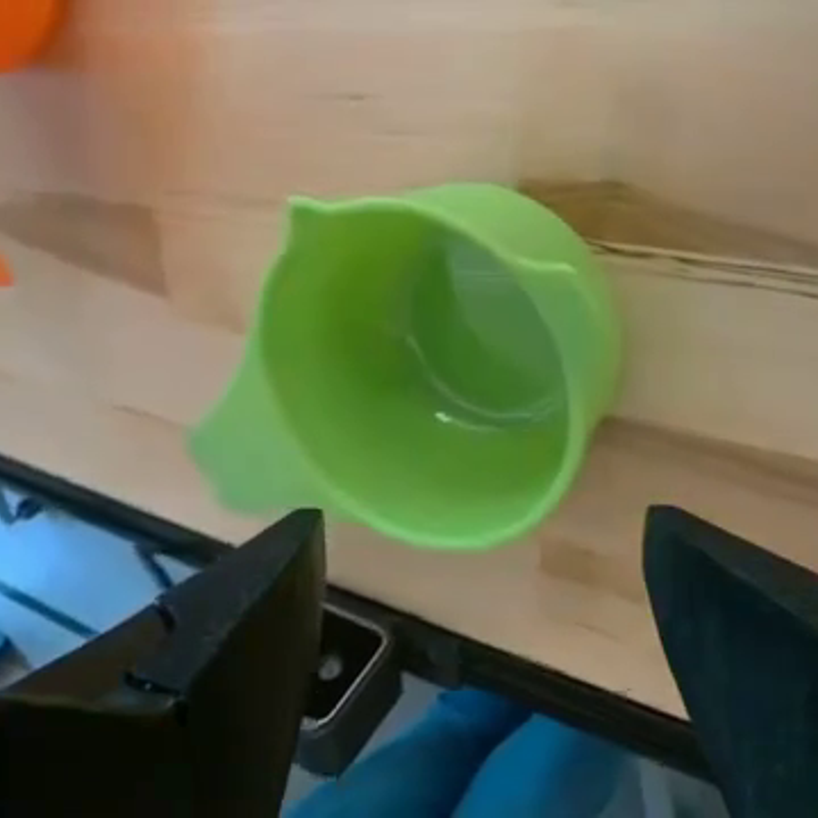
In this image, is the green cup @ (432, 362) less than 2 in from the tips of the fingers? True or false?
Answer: False.
